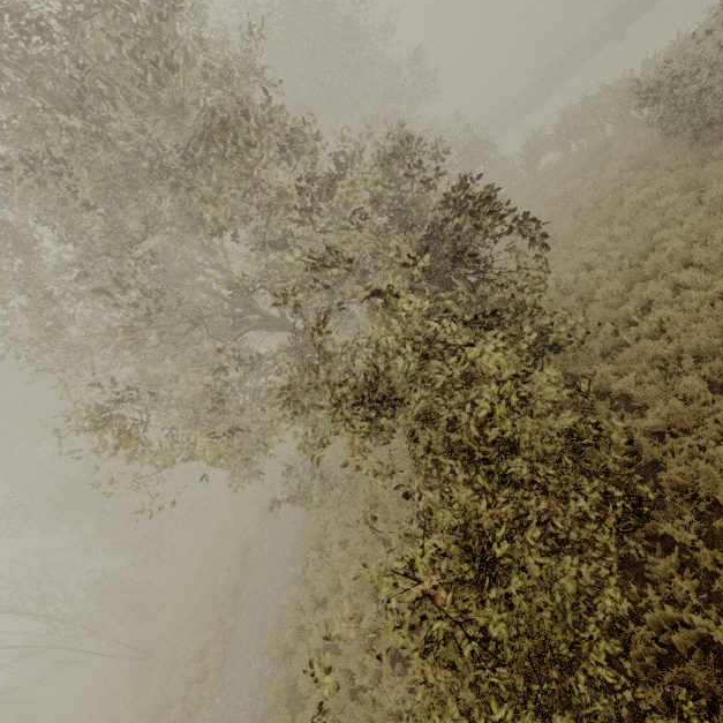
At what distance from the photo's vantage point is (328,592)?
9604mm

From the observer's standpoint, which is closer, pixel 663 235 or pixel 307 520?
pixel 663 235

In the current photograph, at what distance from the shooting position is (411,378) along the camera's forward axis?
5303 millimetres

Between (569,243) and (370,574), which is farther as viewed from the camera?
(569,243)

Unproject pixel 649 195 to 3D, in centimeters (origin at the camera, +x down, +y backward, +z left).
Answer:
(-495, -1110, -861)

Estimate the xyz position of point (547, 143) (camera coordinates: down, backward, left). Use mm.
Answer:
(-12959, -22098, -11040)

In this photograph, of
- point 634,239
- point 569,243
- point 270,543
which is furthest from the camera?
point 270,543

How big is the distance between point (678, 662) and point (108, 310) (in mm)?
10827

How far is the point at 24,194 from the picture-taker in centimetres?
495

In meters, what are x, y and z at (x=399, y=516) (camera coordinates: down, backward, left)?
(4.05, -9.63, -0.99)

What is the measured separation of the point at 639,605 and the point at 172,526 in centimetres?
1914

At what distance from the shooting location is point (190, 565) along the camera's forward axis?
664 inches

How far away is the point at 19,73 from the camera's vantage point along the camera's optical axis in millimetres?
4845

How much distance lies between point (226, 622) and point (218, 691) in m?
2.21

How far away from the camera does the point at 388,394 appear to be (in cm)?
481

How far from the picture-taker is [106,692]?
46.5 ft

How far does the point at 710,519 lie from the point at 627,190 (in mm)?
10837

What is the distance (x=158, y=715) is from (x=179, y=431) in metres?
11.0

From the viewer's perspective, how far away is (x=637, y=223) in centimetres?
1104

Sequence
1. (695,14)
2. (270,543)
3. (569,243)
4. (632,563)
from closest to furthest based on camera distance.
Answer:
1. (632,563)
2. (569,243)
3. (270,543)
4. (695,14)

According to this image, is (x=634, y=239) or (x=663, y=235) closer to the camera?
(x=663, y=235)
